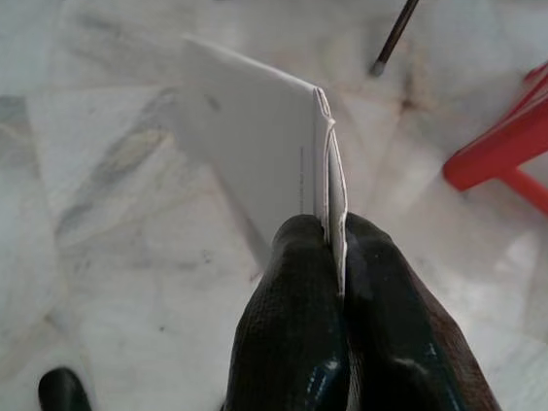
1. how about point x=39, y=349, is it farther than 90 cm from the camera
No.
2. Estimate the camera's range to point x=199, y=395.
68 cm.
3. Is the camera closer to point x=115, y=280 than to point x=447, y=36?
Yes.
